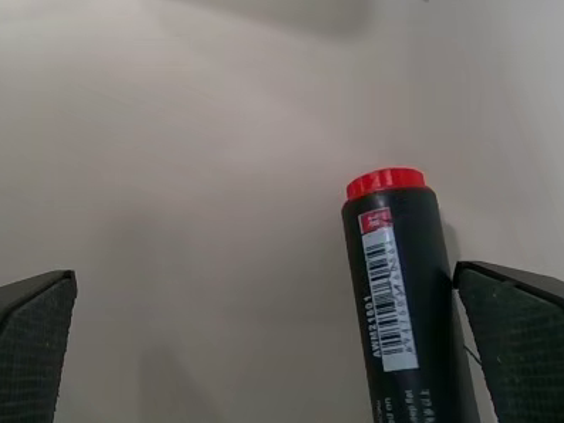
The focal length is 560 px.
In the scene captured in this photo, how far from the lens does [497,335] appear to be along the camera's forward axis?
3.55 inches

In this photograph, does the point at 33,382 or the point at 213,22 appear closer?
the point at 33,382

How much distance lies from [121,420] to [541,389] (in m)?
0.08

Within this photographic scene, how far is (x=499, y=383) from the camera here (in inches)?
3.52

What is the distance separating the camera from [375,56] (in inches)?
5.37

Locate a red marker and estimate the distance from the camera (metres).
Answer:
[402,311], 0.106 metres

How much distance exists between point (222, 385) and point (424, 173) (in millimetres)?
64

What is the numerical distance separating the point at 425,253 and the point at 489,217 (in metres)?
0.03

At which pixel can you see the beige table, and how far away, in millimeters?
(196, 155), 127 millimeters

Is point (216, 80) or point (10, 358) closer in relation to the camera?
point (10, 358)

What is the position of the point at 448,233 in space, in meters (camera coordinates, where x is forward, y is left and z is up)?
(0.127, -0.036, -0.005)

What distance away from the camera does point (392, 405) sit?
104 mm

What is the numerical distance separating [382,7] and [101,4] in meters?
0.07

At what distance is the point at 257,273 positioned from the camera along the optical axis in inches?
4.76

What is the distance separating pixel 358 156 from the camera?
129 mm

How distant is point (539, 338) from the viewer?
79 mm

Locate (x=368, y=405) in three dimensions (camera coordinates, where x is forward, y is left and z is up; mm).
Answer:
(118, -18, -41)

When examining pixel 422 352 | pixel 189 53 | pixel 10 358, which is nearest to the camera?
pixel 10 358

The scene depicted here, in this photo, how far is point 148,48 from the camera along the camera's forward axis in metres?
0.13
